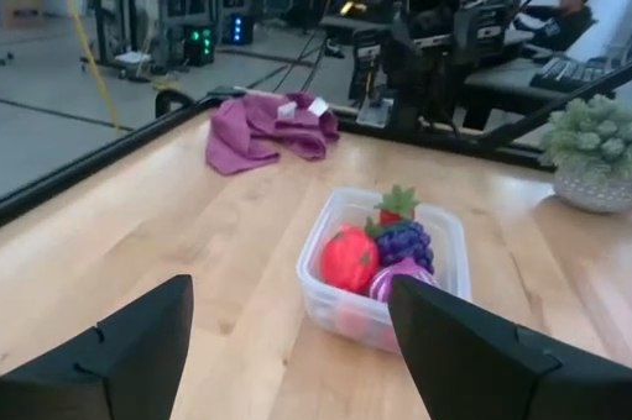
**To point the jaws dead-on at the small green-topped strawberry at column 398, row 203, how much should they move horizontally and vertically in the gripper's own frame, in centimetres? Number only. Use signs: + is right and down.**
(11.7, 5.0)

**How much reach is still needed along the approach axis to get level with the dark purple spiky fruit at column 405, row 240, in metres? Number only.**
0.212

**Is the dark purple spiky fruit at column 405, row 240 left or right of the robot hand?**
right

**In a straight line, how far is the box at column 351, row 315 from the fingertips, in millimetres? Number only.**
182

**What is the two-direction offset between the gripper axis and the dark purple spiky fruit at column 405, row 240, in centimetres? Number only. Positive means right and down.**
(11.1, 6.9)

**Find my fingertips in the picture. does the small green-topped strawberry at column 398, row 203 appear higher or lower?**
higher

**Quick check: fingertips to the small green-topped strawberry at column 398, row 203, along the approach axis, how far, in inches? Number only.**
10.0

